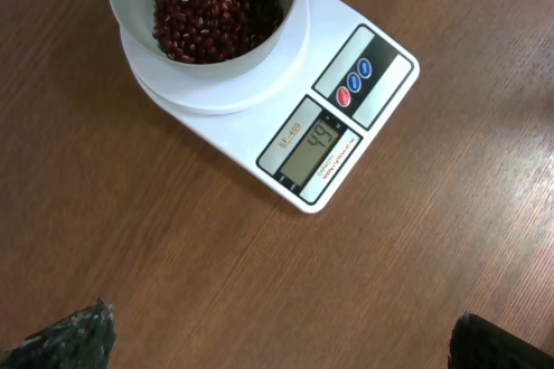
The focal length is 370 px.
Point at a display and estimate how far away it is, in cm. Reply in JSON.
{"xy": [321, 138], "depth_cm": 28.2}
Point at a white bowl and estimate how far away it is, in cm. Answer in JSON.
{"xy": [129, 21], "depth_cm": 23.3}
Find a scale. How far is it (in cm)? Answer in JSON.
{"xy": [293, 115], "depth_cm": 28.0}
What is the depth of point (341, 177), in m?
0.282
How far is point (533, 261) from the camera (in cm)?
28.9
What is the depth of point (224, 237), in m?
0.292
